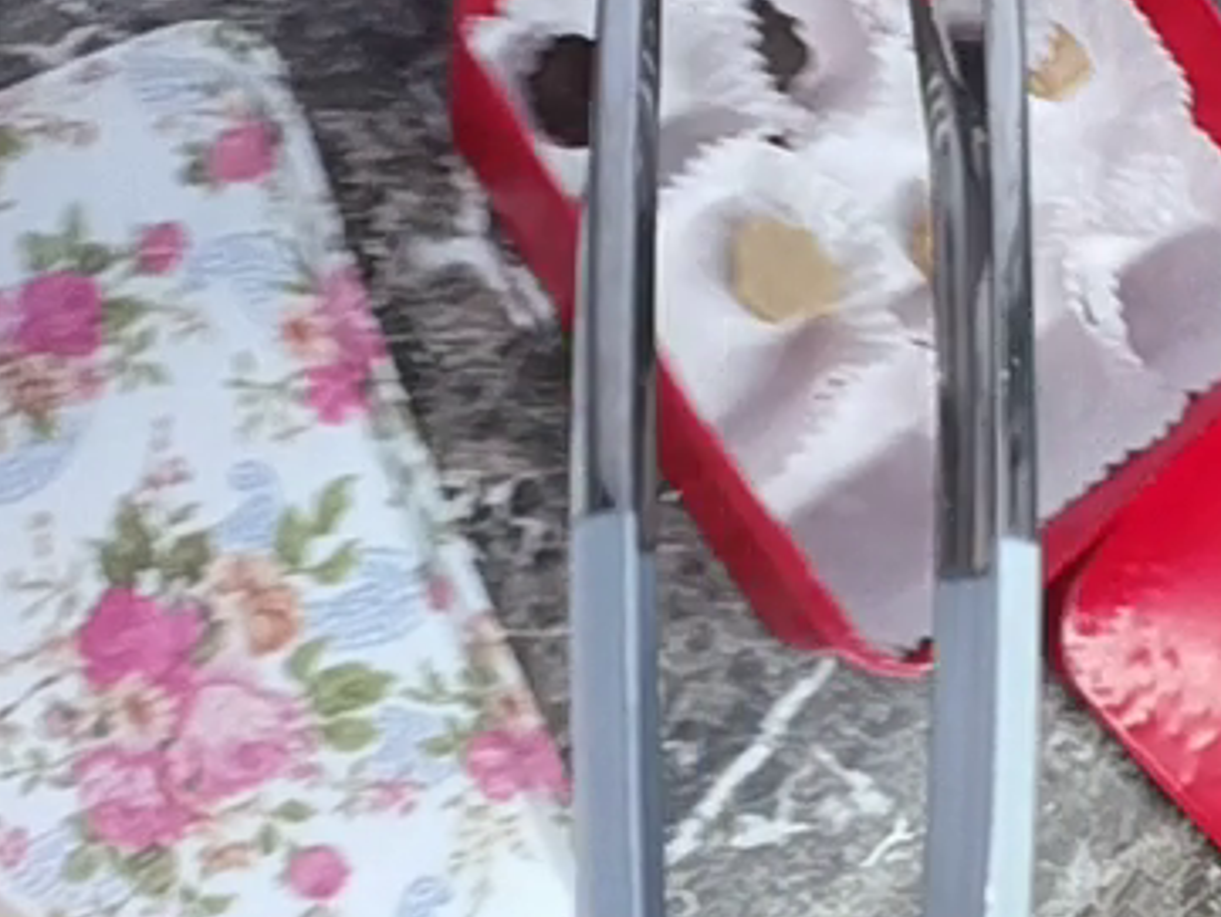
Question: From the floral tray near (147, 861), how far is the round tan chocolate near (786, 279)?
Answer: approximately 21.2cm

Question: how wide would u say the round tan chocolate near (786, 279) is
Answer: approximately 2.7cm

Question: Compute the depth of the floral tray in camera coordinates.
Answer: approximately 23.1cm

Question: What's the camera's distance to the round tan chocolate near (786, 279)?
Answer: approximately 28.6cm

